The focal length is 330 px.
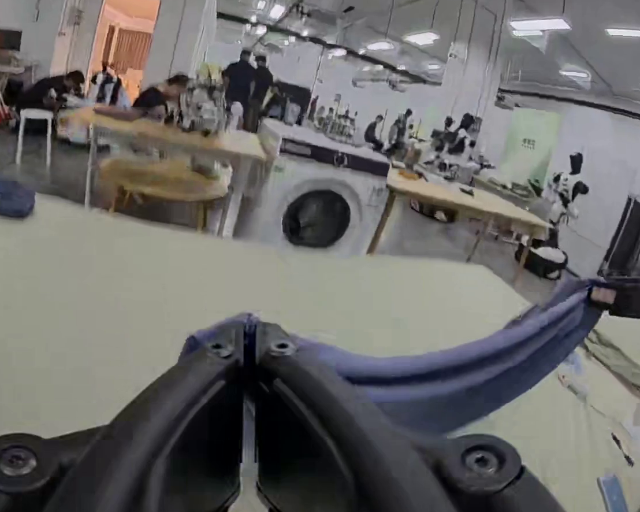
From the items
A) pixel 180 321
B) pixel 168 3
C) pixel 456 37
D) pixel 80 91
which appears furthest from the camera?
pixel 456 37

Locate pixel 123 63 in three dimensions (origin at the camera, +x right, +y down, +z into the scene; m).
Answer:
(-3.580, -3.524, 4.581)

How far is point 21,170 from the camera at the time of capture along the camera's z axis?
1870mm

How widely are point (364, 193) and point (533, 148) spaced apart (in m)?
4.507

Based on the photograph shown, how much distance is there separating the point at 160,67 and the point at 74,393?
620.9 centimetres

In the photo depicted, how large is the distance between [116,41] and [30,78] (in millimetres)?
1852

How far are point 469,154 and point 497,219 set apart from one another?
8.933 ft

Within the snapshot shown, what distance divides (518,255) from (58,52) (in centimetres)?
782.4

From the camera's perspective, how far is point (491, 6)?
5.223 metres

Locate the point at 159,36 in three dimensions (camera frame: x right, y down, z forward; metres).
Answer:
(-2.783, -3.912, 4.469)

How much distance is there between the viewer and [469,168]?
4.370 metres

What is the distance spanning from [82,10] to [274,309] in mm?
6624

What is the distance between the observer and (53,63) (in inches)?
136.10

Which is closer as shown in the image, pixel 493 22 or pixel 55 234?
pixel 55 234

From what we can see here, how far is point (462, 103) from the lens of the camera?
6108 mm

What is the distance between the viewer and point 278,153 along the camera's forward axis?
1379mm

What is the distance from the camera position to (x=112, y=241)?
2.283 feet

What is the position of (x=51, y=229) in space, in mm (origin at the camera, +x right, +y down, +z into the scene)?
(-640, -33, 611)

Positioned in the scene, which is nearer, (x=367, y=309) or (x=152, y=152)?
(x=367, y=309)

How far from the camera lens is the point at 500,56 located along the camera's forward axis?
18.883 feet

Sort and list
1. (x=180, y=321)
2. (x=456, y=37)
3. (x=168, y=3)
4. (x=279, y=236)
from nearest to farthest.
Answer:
1. (x=180, y=321)
2. (x=279, y=236)
3. (x=168, y=3)
4. (x=456, y=37)

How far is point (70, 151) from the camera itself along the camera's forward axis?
264.1 cm

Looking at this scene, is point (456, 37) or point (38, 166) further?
point (456, 37)
